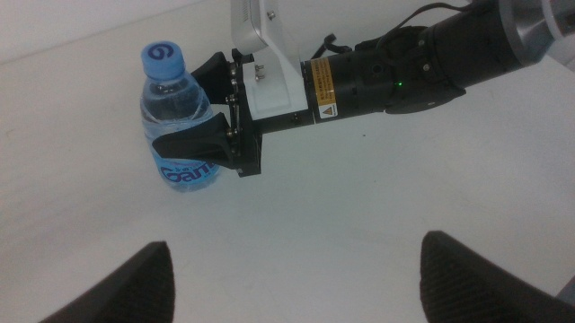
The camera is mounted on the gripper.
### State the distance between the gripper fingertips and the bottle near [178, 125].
It's 0.247 metres.

